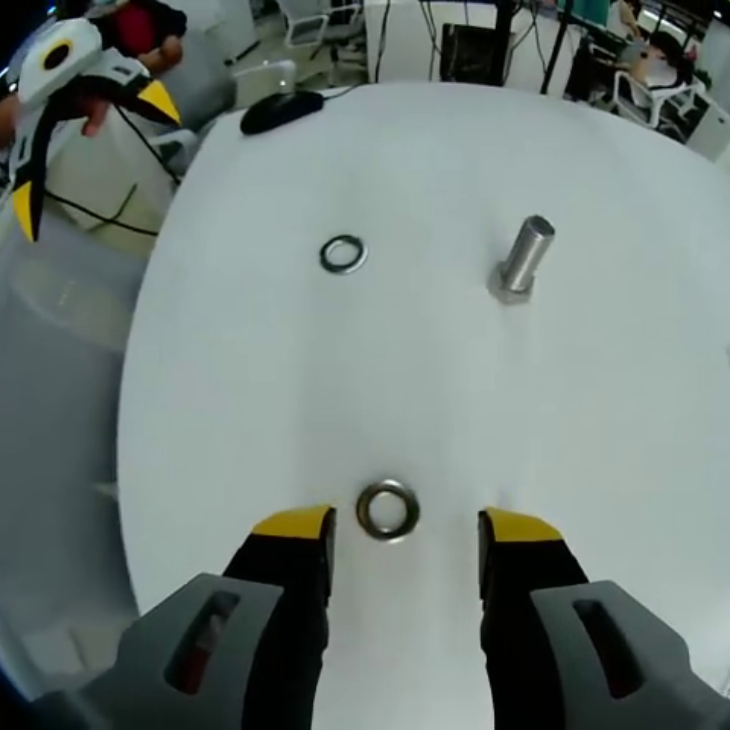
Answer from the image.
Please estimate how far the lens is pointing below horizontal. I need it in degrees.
Around 71 degrees.
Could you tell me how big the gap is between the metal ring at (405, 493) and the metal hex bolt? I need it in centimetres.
Around 13 cm.
